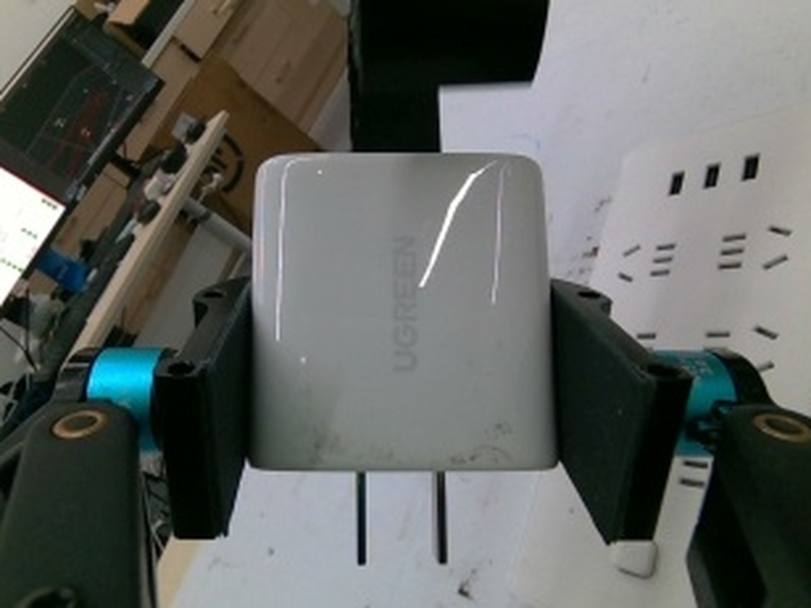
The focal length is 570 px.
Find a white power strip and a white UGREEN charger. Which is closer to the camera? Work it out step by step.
White power strip: at (728, 269), depth ≈ 21.0 cm
White UGREEN charger: at (401, 280), depth ≈ 8.1 cm
Depths: 8.1 < 21.0
Closer to the camera: white UGREEN charger
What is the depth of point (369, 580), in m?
0.296
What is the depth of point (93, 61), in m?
1.842
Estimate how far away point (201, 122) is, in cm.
175.7
